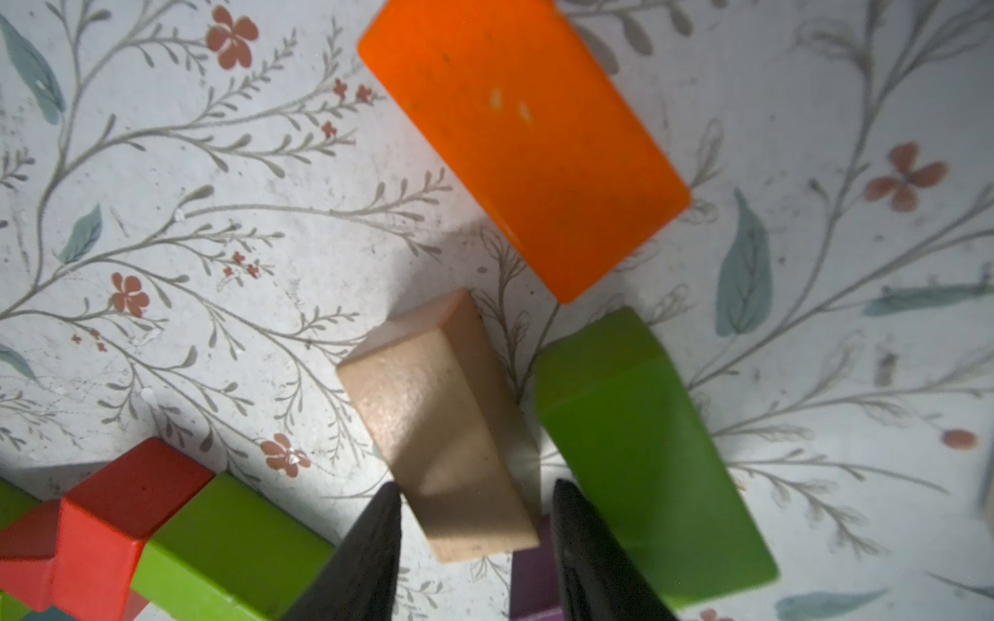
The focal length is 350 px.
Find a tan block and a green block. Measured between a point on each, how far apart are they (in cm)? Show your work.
Tan block: at (422, 378), depth: about 8.1 cm
Green block: at (626, 428), depth: about 7.5 cm
Offset across the image: about 4.6 cm
Depth offset = 8.1 - 7.5 = 0.6 cm
Straight-line distance = sqrt(offset across the image^2 + depth offset^2) = sqrt(4.6^2 + 0.6^2) = 4.6 cm
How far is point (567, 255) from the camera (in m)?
0.068
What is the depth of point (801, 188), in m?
0.082
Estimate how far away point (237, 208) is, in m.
0.107
